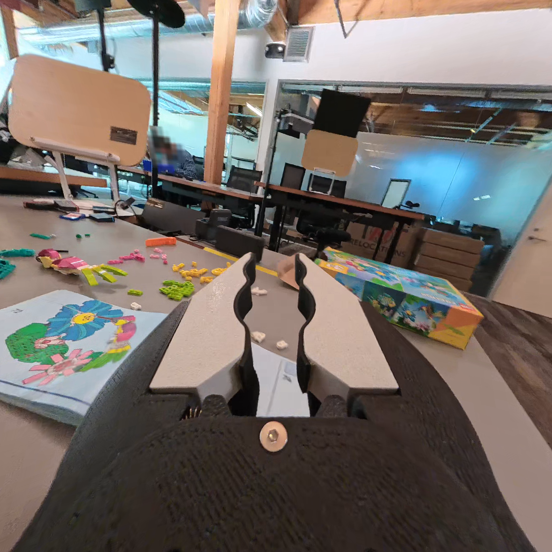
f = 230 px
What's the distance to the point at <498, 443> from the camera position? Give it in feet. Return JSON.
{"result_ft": 0.7}
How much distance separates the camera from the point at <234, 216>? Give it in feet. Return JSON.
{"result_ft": 8.3}
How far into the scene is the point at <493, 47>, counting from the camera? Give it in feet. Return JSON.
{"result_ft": 8.5}
